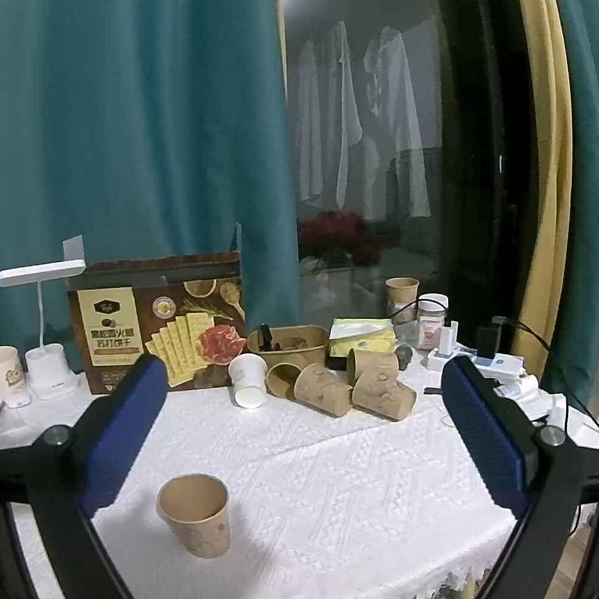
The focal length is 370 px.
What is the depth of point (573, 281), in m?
0.90
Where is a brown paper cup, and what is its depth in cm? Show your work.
Location: (318, 387)
Edge pixels: (297, 377), (350, 399)
Span in pixels = √((350 − 297)² + (399 − 377)²) = 57 px
Real span ≈ 9.5 cm
Depth = focal length × real span / span in pixels = 370 × 9.5 / 57 = 61.7 cm
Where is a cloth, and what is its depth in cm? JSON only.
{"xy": [392, 139], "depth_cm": 125.1}
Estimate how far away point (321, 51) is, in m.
1.01
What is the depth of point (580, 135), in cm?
82.8
